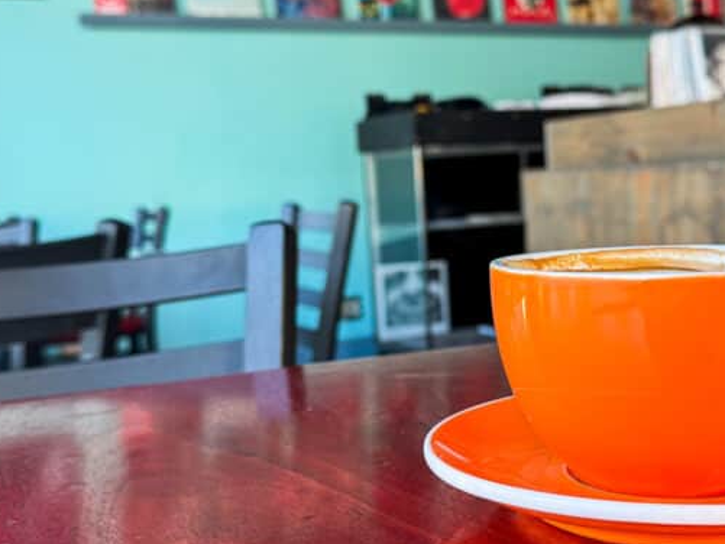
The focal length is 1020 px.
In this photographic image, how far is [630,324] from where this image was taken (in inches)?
13.3

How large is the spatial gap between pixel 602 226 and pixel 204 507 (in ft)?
6.82

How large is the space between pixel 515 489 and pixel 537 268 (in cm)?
9

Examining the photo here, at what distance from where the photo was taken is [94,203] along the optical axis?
411cm

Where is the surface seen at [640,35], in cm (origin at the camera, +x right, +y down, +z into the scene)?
(134, -114, 484)

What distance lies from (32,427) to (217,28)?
374 centimetres

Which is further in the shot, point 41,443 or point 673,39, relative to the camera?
point 673,39

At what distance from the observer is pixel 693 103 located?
213cm

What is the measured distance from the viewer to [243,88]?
4274 mm

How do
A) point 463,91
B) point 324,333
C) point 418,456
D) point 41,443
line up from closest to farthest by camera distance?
1. point 418,456
2. point 41,443
3. point 324,333
4. point 463,91

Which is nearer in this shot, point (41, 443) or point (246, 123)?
point (41, 443)

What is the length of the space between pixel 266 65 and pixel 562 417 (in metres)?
4.06

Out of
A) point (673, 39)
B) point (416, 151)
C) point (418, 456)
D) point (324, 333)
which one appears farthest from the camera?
point (416, 151)

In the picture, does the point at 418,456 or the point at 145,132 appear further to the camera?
the point at 145,132

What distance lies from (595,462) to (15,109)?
155 inches

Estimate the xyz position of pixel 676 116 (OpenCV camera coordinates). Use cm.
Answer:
(69, -34, 220)

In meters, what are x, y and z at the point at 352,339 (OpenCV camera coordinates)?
(-0.04, 0.29, 4.40)

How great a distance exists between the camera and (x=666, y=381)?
1.11 ft

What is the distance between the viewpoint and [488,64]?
15.1 ft

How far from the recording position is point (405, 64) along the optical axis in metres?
4.48

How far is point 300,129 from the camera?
4.37m

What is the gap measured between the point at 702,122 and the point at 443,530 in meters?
1.90

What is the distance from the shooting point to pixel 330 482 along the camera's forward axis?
1.57 feet
